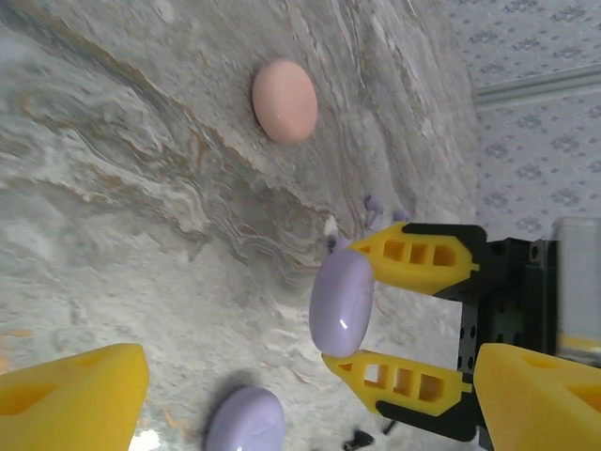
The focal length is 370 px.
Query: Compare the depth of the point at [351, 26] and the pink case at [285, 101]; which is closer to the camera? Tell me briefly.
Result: That would be the pink case at [285, 101].
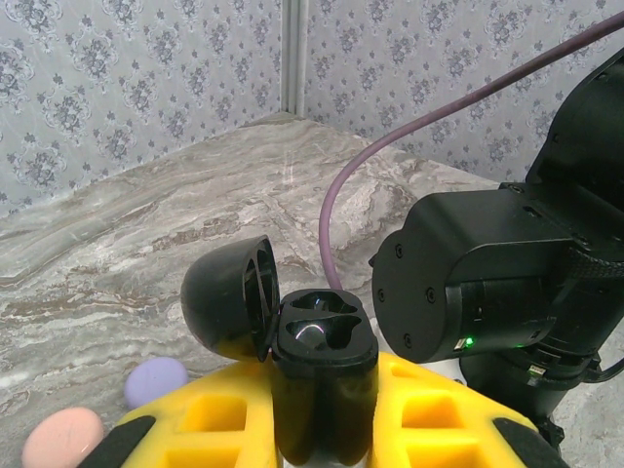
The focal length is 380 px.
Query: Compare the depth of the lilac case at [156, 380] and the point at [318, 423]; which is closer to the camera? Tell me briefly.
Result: That would be the point at [318, 423].
